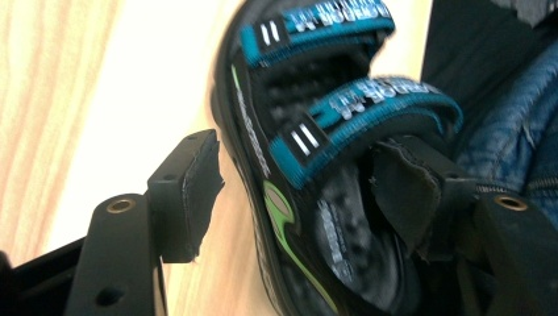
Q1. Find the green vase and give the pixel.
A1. no green vase in view

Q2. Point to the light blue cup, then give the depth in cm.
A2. not in this picture

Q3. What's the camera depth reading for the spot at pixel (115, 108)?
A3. ~15.9 cm

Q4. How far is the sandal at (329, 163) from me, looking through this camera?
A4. ~10.5 cm

